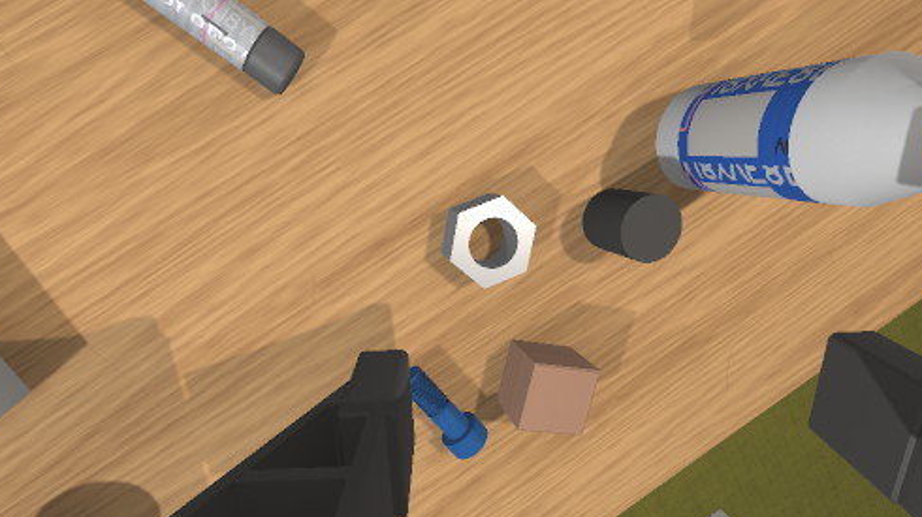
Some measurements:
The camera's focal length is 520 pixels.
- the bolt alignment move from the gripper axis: Left: 3.0 centimetres, down: 7.7 centimetres
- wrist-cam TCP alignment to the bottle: Right: 8.6 centimetres, up: 4.0 centimetres
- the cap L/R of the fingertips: Right
